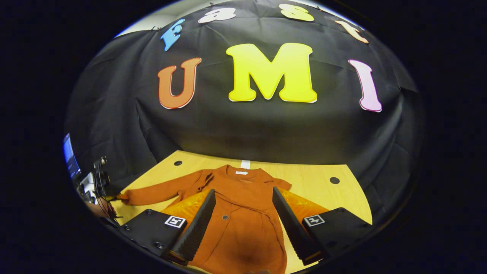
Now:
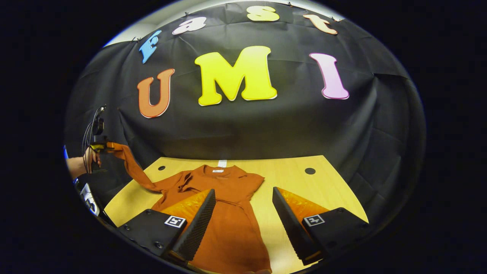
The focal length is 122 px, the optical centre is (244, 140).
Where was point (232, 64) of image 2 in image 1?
[270, 59]
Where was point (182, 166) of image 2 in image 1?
[201, 164]
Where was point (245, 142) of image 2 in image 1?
[274, 145]
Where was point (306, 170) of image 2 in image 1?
[331, 179]
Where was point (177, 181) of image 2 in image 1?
[196, 180]
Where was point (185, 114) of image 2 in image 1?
[211, 109]
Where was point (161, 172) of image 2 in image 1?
[177, 167]
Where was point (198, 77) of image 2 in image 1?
[229, 69]
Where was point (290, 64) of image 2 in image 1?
[331, 67]
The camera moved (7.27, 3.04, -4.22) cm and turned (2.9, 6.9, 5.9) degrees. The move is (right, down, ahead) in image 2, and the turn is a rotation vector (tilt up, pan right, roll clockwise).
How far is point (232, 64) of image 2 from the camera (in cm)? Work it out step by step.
Same point in image 1: (270, 59)
Lens distortion: too large to triangulate
Estimated depth ≈ 44.4 cm
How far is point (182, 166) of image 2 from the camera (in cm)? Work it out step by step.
Same point in image 1: (201, 164)
Lens distortion: too large to triangulate
Estimated depth ≈ 64.2 cm
